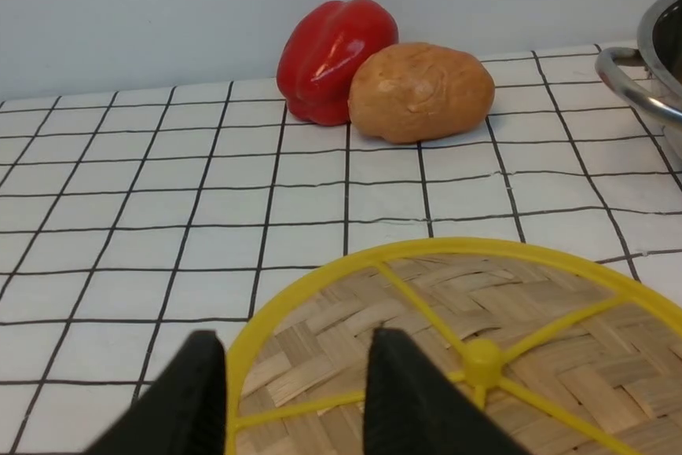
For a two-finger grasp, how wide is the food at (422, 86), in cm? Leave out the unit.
5.8
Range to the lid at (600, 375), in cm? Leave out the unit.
26.8
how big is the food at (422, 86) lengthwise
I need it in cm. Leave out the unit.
8.6
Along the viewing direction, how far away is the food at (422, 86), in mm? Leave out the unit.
415
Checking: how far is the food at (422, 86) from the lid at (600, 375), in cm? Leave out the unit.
20.1
